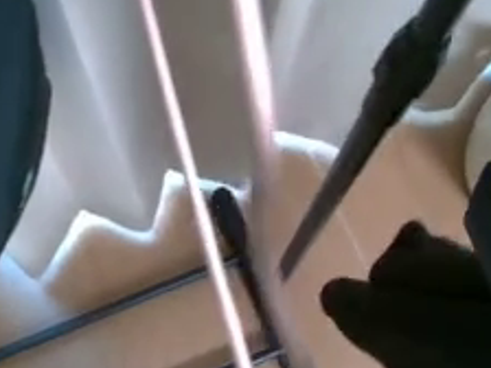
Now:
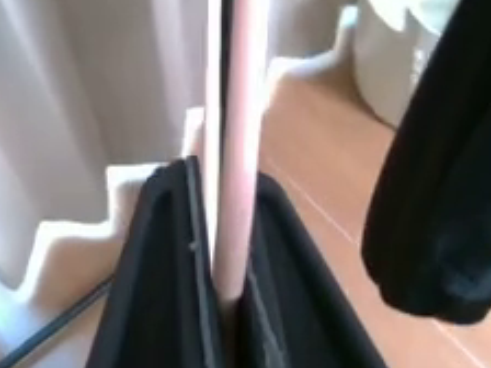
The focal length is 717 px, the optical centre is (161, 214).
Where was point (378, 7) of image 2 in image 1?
out of view
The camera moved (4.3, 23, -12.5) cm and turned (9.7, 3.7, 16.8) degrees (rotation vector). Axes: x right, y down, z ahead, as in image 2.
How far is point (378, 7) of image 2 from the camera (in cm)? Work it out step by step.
In image 1: out of view, so can't triangulate
Depth by eye ≈ 111.5 cm
